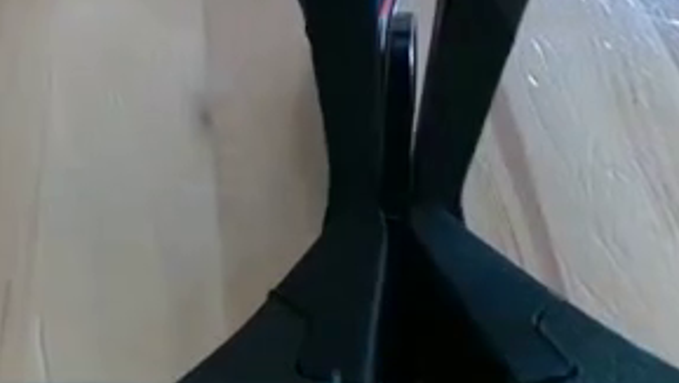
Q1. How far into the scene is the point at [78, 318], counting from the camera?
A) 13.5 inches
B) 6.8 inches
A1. B

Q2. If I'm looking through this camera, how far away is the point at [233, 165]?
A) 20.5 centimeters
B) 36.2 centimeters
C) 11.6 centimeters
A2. A

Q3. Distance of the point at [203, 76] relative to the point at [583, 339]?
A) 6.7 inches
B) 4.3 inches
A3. A

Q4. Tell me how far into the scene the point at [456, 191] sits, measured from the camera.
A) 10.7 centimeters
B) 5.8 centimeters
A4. A

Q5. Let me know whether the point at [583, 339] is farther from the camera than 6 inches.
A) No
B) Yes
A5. A

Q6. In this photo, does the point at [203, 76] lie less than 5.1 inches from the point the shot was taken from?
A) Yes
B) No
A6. B

